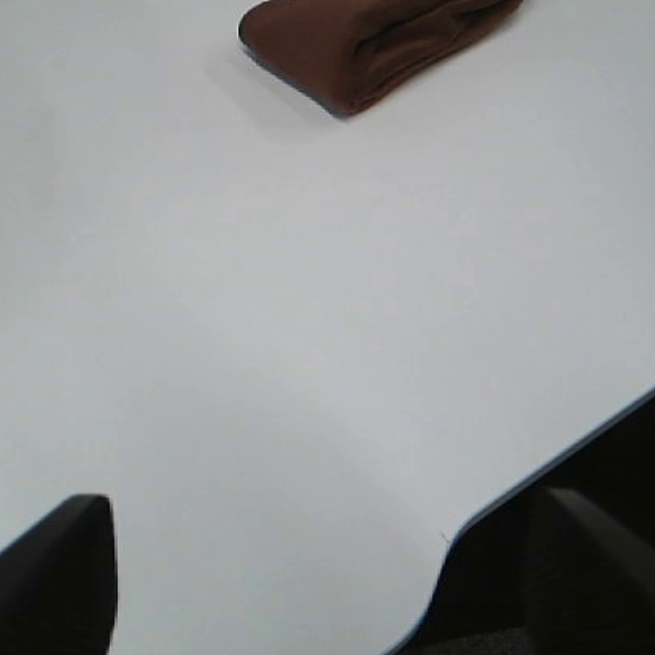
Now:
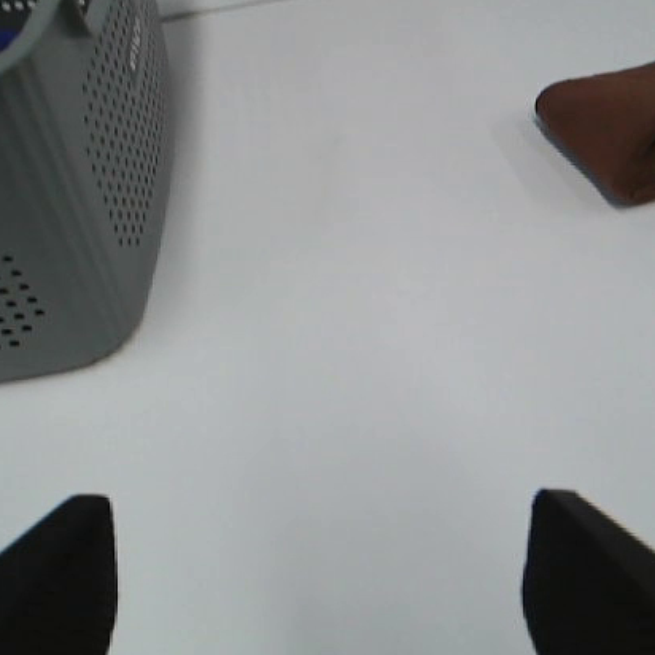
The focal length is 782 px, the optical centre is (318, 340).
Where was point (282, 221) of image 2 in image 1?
[10, 218]
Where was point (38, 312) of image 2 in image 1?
out of view
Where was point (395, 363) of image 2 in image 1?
[170, 333]
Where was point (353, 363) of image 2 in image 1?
[127, 346]
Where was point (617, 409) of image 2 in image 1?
[389, 314]
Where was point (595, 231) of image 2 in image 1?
[328, 148]
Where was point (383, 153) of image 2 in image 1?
[100, 119]
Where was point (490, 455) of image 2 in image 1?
[285, 395]
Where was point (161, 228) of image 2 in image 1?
out of view
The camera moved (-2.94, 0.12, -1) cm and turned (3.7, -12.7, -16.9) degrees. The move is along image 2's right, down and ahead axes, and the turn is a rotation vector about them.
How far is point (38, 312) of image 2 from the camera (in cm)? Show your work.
In image 1: out of view, so can't triangulate
Depth: about 41.0 cm
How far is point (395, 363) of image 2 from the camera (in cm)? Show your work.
In image 1: (170, 333)
Lens distortion: small
Without the rotation = (170, 333) rotated by (-3.7, 12.7, 16.9) degrees = (344, 366)
Shift in x = 344 - 395 = -51 px
Pixels from centre = 344 - 318 = 26 px
Depth = (focal length * move right - pixels from centre * move ahead) / shift = (782 * (-2.94) - 26 * (-1)) / (-51) = (-2299.08 - (-26)) / (-51) = -2273.08 / (-51) = 44.6 cm
